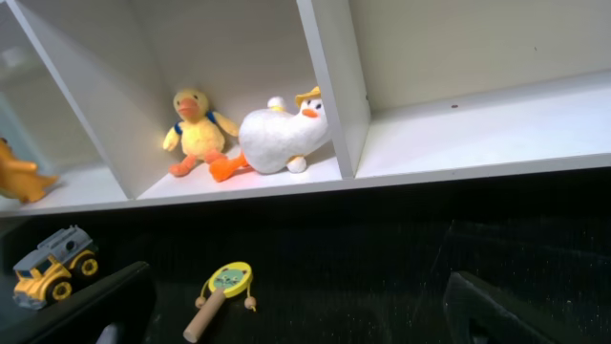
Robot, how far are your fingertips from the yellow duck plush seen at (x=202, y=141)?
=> The gap is 40.7 centimeters.
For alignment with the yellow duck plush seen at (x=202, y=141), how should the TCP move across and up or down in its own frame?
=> You'd move 15.8 centimeters left and 10.5 centimeters down.
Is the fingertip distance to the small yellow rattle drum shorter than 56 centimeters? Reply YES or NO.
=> YES
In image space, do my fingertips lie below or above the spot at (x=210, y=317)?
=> In the shot, the fingertips are above the spot at (x=210, y=317).
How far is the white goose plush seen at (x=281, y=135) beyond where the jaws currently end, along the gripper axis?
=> 25.5 centimeters forward.
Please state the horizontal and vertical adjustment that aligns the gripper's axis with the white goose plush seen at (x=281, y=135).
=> The gripper should go 3.0 centimeters left and 5.3 centimeters down.
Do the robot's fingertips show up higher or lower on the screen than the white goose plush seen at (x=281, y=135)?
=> In the image, the robot's fingertips appear lower than the white goose plush seen at (x=281, y=135).
